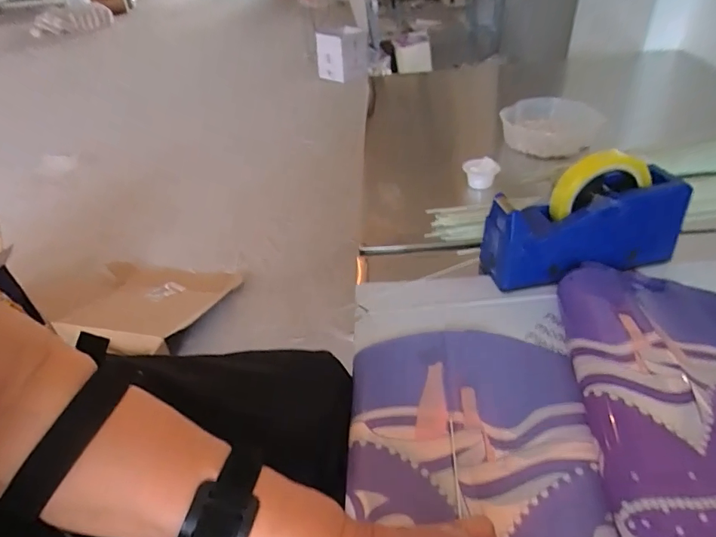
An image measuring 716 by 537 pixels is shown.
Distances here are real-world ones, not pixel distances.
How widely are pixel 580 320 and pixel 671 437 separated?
157 mm

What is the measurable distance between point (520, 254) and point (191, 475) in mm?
376

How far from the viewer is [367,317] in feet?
1.67

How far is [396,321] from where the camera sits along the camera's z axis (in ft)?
1.67

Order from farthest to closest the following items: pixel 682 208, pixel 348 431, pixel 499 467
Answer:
pixel 682 208
pixel 348 431
pixel 499 467

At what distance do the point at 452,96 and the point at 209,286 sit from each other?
86.2 centimetres

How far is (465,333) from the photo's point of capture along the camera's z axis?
46.4 cm

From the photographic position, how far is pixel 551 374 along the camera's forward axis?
438mm

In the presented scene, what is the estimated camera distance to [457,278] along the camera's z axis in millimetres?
536

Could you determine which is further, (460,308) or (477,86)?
(477,86)

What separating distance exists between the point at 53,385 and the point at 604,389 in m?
0.38

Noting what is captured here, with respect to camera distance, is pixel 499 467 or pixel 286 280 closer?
pixel 499 467

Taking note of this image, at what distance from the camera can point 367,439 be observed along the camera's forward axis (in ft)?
1.25

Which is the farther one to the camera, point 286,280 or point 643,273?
point 286,280

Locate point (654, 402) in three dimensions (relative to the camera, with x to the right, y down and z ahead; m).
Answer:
(0.227, 0.103, 0.349)

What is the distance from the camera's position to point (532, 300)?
495mm

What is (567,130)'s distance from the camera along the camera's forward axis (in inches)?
27.84

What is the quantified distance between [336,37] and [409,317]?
250.3 centimetres

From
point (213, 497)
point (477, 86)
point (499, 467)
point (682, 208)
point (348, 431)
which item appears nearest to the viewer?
point (213, 497)

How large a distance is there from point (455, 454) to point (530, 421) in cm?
7.2

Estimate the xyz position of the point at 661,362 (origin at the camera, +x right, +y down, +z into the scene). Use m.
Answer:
(0.252, 0.078, 0.379)

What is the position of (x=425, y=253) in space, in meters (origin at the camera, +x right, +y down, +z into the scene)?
(0.087, -0.020, 0.589)

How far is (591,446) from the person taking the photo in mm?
357
